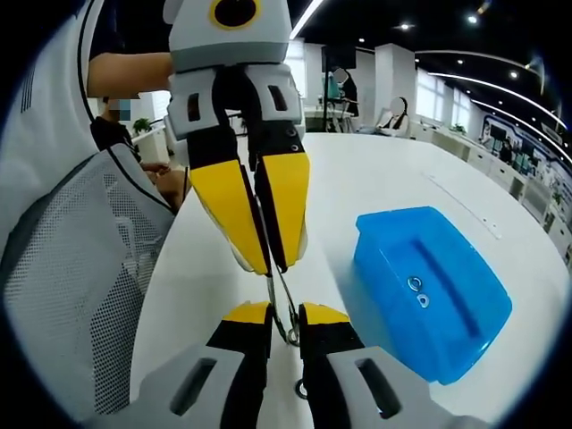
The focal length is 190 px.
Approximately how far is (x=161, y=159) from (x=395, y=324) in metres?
3.672

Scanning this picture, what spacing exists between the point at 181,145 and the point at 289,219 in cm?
6.1

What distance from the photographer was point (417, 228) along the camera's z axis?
0.196 meters

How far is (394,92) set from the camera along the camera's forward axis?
2906 millimetres

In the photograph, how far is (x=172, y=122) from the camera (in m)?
0.073

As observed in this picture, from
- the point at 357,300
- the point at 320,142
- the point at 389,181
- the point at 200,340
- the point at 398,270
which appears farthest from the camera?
the point at 320,142

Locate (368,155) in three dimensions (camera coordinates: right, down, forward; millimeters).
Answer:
(242, -188, 505)

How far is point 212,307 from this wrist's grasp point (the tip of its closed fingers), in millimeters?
80

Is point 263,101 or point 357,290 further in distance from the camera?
point 357,290

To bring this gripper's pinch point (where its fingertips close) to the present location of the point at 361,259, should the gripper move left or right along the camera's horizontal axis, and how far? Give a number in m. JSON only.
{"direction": "right", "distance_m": 0.070}

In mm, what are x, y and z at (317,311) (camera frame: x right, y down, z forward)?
(16, 48, 90)

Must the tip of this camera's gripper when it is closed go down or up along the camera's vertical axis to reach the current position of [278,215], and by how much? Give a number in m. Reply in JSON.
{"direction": "up", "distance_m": 0.063}

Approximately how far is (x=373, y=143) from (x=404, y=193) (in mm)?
423

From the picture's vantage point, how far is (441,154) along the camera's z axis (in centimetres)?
67.5

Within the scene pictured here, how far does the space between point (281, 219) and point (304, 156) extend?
3.0cm

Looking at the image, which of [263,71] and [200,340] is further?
[200,340]

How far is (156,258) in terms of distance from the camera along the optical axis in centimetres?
23.1

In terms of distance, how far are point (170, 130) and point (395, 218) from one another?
207mm

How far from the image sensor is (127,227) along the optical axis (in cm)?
19.7

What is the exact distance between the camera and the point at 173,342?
11.7cm

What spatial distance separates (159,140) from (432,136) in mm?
4646

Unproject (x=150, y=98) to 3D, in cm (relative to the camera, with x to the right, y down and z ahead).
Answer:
(-332.6, -292.9, 298.2)

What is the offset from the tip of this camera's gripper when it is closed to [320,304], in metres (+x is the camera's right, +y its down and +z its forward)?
(0.026, 0.015, 0.031)

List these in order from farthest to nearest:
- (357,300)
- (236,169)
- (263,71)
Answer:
(357,300) > (263,71) > (236,169)

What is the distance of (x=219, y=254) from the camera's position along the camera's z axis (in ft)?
0.680

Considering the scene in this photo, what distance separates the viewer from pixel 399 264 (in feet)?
0.599

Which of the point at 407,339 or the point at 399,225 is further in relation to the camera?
the point at 399,225
